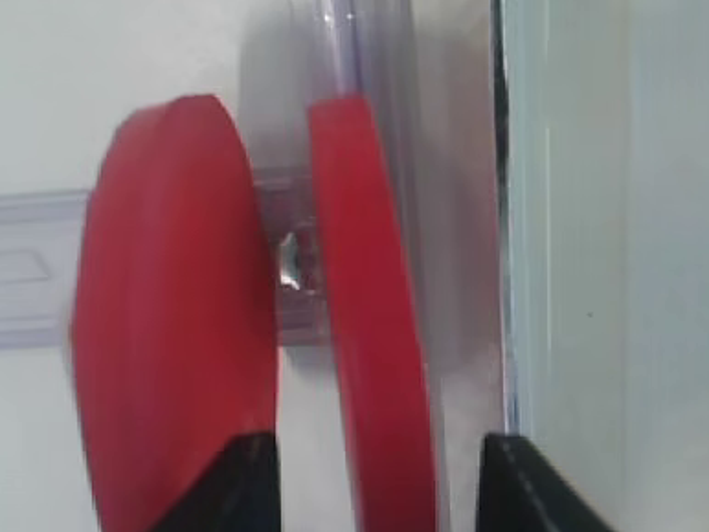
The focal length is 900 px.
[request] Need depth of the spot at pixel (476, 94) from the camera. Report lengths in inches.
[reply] 6.8 inches
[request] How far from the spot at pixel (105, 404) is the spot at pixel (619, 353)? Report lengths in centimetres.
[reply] 12.2 centimetres
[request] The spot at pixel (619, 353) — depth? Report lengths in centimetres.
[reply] 19.2 centimetres
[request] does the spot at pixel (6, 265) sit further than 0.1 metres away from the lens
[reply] yes
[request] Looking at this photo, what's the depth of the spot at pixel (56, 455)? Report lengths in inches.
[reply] 8.5 inches
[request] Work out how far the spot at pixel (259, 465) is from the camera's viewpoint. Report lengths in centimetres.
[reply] 10.6 centimetres
